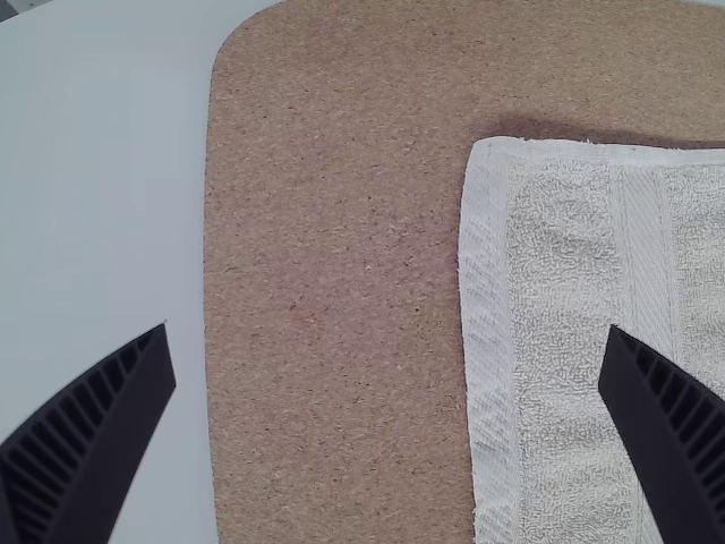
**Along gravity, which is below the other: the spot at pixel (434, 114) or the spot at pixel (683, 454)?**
The spot at pixel (434, 114)

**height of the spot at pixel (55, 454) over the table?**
Approximately 6.0 inches

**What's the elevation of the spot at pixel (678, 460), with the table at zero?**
Approximately 5.3 inches

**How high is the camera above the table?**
Approximately 9.2 inches

